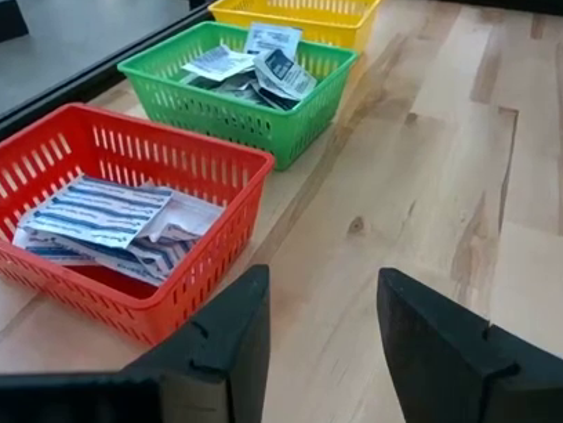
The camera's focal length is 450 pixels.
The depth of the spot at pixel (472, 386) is 2.5 inches.
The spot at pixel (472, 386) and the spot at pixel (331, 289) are 7.4 inches apart.
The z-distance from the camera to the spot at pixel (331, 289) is 9.9 inches.
